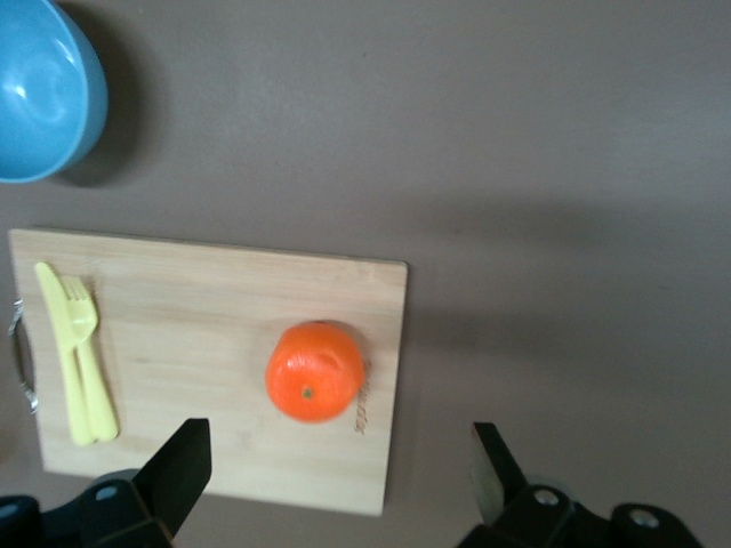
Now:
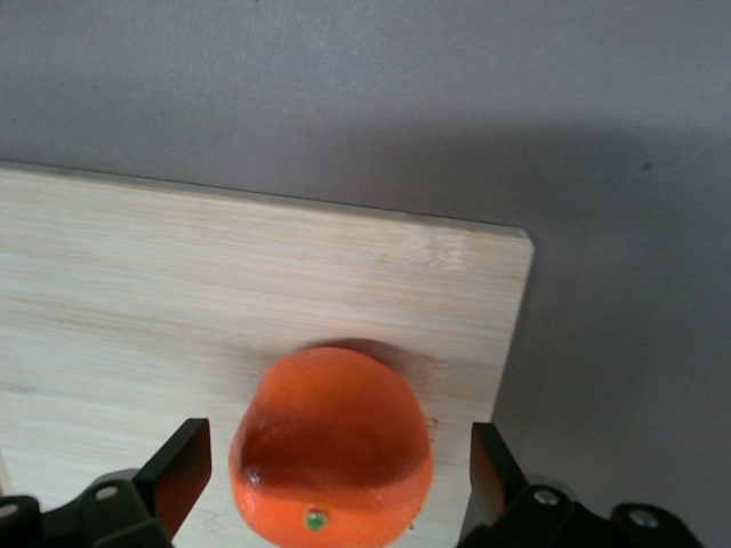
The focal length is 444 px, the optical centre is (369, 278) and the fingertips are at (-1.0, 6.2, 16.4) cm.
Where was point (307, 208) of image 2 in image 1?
[300, 255]
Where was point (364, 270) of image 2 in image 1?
[328, 284]
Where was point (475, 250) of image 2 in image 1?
[380, 272]
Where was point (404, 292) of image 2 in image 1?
[348, 294]
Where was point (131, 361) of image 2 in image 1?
[207, 339]
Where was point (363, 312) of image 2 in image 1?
[328, 305]
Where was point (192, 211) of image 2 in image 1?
[245, 258]
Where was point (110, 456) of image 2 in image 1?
[188, 400]
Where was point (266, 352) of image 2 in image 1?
[279, 329]
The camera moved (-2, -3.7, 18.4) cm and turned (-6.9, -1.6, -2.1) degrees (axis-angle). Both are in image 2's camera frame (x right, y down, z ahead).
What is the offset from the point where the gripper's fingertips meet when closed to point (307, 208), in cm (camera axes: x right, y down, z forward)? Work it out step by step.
Same point in image 1: (300, 255)
Lens distortion: small
Corrected for the turn = (300, 255) rotated by (6.9, 1.6, 2.1) degrees = (314, 199)
Parallax in y = 199 - 208 = -9 px, too small to triangulate
Depth by eye ~ 17.2 cm
Right of the camera = (x - centre x) * depth / focal length = (307 - 369) * 17.2 / 444 = -2.4 cm
Down from the camera = (y - centre y) * depth / focal length = (208 - 278) * 17.2 / 444 = -2.7 cm
Offset = (right, down, depth) - fingertips = (-2.4, -2.7, 17.2) - (-1.0, 6.2, 16.4) = (-1.4, -8.9, 0.8) cm
Between the fingers? no
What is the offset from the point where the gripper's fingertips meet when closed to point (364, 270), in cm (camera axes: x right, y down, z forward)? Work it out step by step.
Same point in image 1: (328, 284)
Lens distortion: small
Corrected for the turn = (328, 284) rotated by (6.9, 1.6, 2.1) degrees = (341, 229)
Parallax in y = 229 - 270 = -41 px
Pixels from centre = 229 - 278 = -49 px
Depth = (focal length * move down - pixels from centre * move ahead) / parallax = (444 * (-3.7) - (-49) * 18.4) / (-41) = (-1642.8 - (-901.6)) / (-41) = -741.2 / (-41) = 18.1 cm
Right of the camera = (x - centre x) * depth / focal length = (364 - 369) * 18.1 / 444 = -0.2 cm
Down from the camera = (y - centre y) * depth / focal length = (270 - 278) * 18.1 / 444 = -0.3 cm
Offset = (right, down, depth) - fingertips = (-0.2, -0.3, 18.1) - (-1.0, 6.2, 16.4) = (0.8, -6.5, 1.7) cm
Between the fingers? no
